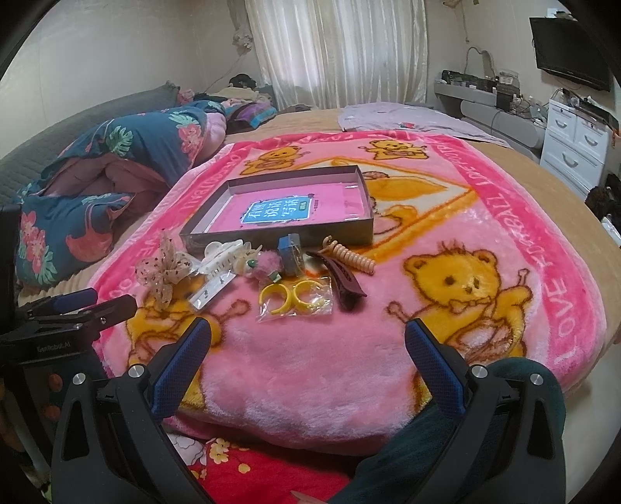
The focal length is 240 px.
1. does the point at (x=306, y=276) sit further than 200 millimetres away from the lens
Yep
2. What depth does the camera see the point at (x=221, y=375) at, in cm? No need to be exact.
22 centimetres
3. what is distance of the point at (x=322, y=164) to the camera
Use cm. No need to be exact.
60 centimetres
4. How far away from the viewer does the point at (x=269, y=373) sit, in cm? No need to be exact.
22 centimetres
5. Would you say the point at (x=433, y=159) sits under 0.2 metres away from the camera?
Nope
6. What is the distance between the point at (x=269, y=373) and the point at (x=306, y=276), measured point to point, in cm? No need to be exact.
13 centimetres
